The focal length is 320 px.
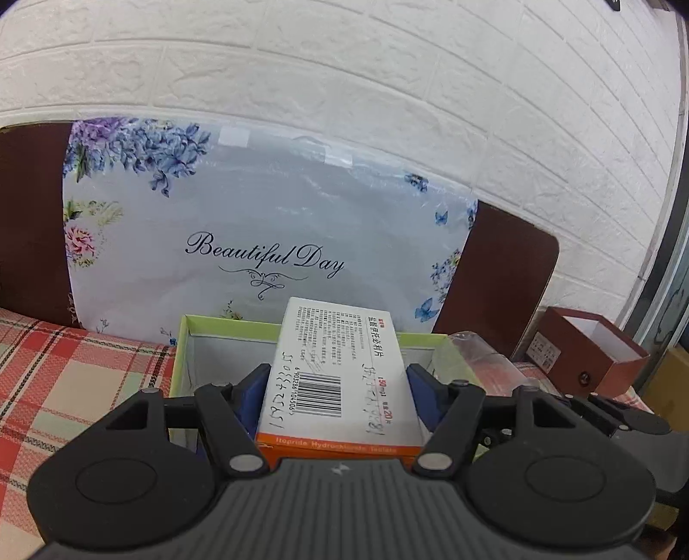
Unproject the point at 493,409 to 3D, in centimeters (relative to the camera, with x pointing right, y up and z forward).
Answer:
(4.9, -3.7, 8.9)

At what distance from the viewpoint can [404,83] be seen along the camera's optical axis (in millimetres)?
296

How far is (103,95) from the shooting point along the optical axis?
221mm

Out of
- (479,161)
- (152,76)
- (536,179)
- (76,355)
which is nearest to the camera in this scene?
(152,76)

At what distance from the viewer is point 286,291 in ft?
1.17

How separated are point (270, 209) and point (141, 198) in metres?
0.14

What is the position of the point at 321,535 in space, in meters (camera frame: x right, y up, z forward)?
(-0.003, -0.039, 0.041)

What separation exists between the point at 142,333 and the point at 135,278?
77 millimetres

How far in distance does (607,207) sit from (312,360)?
2.156ft

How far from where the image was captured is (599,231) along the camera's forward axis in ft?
1.56

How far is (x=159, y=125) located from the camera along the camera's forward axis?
24.6 centimetres

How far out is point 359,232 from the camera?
345 millimetres

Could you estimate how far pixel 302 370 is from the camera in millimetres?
130

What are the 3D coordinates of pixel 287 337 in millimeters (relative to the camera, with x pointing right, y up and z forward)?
(-25, -21, 147)

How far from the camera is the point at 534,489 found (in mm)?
44

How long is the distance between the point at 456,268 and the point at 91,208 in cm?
44.2

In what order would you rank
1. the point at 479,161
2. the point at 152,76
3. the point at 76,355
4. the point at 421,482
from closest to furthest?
the point at 421,482 < the point at 152,76 < the point at 76,355 < the point at 479,161

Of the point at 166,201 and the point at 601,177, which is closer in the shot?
the point at 166,201

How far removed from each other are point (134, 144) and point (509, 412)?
13.77 inches

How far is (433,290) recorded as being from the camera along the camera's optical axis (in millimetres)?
405

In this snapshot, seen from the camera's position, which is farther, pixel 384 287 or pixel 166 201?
pixel 384 287

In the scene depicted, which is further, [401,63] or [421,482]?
[401,63]

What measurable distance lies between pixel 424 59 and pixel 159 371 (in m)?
0.46
